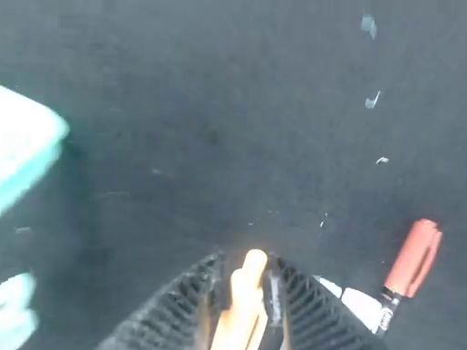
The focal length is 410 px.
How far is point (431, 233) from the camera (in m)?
0.218
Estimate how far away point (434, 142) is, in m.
0.217
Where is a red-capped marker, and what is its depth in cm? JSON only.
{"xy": [412, 258], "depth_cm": 22.0}
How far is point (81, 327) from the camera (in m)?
0.217
